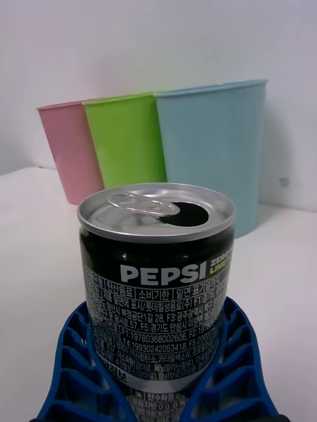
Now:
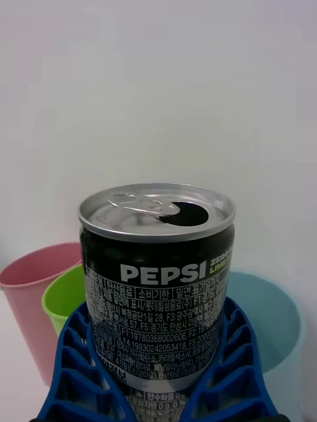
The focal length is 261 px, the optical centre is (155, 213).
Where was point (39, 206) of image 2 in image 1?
[58, 72]
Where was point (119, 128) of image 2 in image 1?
out of view
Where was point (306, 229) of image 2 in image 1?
[280, 36]
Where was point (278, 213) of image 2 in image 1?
[261, 28]
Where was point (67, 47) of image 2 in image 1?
out of view
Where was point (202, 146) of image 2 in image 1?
out of view
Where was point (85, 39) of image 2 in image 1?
out of view
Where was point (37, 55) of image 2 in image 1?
out of view
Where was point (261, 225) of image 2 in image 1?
[248, 42]
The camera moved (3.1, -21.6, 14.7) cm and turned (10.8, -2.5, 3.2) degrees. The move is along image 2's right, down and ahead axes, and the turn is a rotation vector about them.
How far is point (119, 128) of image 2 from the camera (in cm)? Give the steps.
In image 1: out of view, so can't triangulate
Depth ≈ 38.6 cm
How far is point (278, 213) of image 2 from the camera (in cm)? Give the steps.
In image 1: (261, 28)
Lens distortion: too large to triangulate
Depth ≈ 28.4 cm
